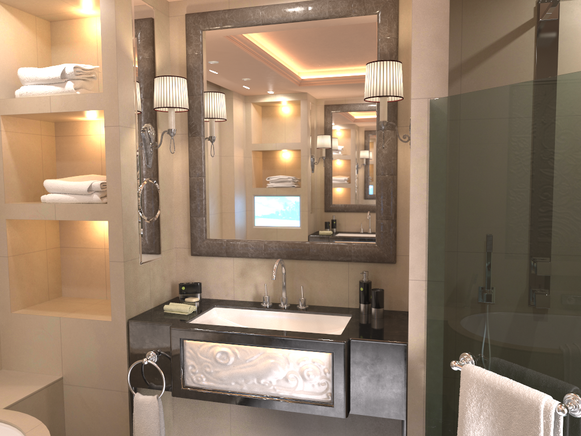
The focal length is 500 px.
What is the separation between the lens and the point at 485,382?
1.46m

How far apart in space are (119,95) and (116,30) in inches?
11.5

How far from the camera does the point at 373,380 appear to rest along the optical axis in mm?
2109

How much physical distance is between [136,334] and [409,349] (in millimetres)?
1314

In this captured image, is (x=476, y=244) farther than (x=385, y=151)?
Yes

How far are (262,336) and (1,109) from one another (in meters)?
1.73

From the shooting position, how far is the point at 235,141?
2701mm

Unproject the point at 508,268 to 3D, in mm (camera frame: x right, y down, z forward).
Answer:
(1631, 380, 3761)

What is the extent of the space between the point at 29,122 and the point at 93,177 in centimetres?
51

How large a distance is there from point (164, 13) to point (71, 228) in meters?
1.32

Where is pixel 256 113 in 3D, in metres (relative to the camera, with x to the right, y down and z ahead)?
(-0.18, -0.55, 2.66)

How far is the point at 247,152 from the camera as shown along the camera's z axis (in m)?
2.69

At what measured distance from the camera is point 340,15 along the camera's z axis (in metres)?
2.48

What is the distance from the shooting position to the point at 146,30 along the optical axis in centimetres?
254

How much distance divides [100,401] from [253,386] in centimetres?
84

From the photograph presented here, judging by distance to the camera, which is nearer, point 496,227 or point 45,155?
point 45,155

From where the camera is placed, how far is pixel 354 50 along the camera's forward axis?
2489mm

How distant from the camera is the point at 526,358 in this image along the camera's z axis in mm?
3566

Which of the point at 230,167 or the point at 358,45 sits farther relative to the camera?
the point at 230,167

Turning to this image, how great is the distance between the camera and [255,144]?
2670mm

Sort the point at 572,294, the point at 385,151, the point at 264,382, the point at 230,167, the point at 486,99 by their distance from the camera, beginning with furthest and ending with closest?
the point at 486,99, the point at 572,294, the point at 230,167, the point at 385,151, the point at 264,382

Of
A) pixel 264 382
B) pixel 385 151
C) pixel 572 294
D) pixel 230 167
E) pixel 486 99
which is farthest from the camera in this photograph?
pixel 486 99

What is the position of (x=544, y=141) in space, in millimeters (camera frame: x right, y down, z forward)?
(1993, -602, 3941)
